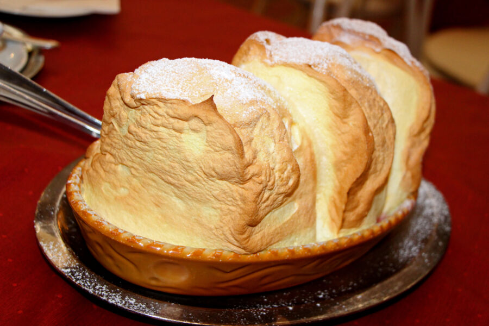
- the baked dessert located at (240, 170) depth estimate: 53.0 centimetres
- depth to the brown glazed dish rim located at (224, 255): 53.7 centimetres
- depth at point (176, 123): 53.2 centimetres
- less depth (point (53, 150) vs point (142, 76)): Point (142, 76)
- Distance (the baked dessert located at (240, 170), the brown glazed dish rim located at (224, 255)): 6.1 centimetres
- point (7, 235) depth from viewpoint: 63.0 centimetres
